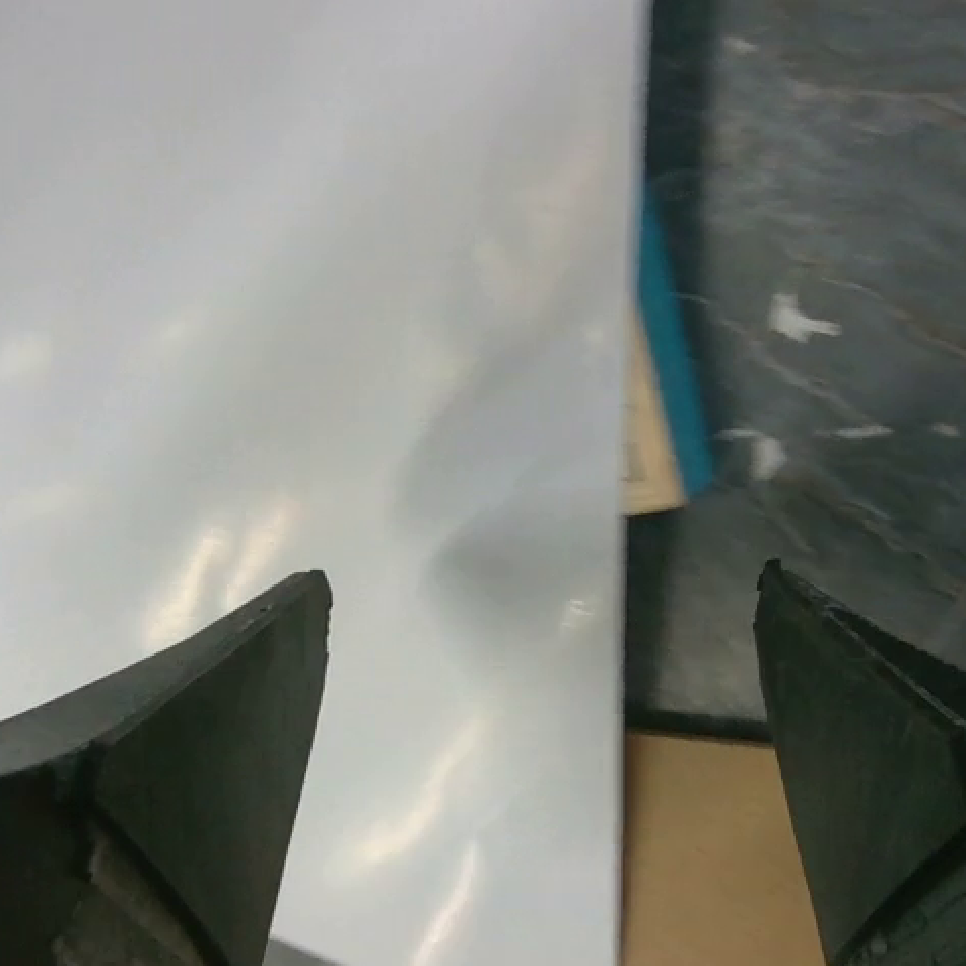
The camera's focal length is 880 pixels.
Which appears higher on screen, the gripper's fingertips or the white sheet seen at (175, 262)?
the white sheet seen at (175, 262)
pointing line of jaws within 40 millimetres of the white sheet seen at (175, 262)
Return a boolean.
false
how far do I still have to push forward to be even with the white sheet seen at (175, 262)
9.1 centimetres
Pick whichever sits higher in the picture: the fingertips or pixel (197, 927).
the fingertips
